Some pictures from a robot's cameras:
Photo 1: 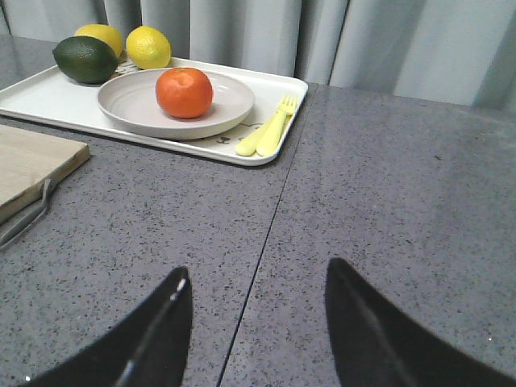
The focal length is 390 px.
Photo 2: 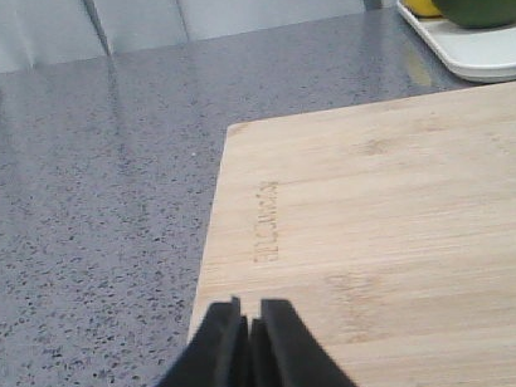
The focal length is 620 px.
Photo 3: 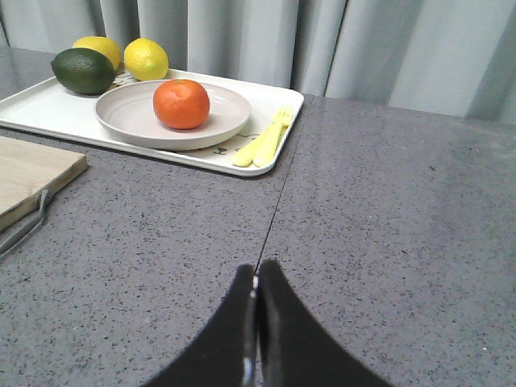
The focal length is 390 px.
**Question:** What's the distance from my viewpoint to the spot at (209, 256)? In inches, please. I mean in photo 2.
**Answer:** 9.6 in.

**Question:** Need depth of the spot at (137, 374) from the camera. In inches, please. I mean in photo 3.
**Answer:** 9.4 in.

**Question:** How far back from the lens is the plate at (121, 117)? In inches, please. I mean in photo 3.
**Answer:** 20.8 in.

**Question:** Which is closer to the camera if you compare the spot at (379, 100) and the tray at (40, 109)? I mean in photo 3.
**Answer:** The tray at (40, 109).

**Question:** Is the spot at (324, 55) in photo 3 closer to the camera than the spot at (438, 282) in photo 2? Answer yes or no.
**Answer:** No.

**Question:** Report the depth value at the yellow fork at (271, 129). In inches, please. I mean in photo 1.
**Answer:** 18.9 in.

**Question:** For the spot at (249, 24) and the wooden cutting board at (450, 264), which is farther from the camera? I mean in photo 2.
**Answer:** The spot at (249, 24).

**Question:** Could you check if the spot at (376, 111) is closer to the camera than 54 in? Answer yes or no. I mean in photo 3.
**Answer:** Yes.

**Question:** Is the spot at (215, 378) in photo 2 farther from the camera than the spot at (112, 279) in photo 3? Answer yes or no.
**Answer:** No.

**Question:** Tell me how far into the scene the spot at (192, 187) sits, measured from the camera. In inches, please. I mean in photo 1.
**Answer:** 15.3 in.

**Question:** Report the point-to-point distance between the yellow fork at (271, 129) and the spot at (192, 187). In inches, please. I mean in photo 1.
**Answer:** 5.5 in.

